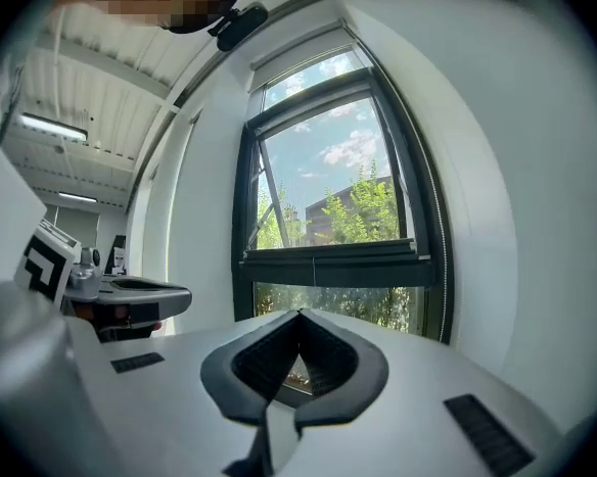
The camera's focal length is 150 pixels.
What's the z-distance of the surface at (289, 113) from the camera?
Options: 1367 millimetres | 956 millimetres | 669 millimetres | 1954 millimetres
669 millimetres
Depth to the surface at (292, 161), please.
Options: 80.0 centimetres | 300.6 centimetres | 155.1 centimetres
80.0 centimetres
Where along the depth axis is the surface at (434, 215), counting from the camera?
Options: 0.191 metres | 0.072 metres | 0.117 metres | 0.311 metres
0.311 metres
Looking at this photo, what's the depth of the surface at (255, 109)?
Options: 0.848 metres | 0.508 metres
0.848 metres
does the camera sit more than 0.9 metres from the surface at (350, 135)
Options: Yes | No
No
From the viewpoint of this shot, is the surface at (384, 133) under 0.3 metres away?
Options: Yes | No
No
